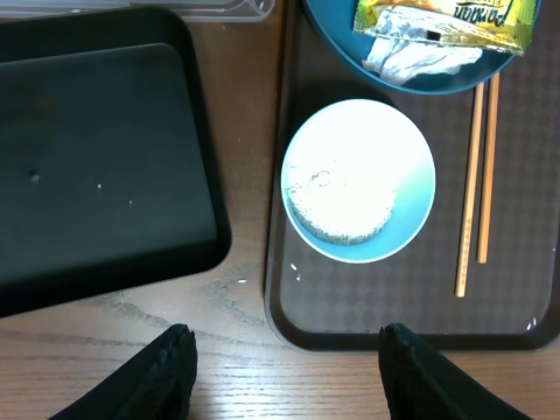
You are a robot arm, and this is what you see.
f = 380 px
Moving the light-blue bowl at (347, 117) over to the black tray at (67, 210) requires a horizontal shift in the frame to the left.
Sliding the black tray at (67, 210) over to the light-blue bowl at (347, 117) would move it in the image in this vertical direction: up.
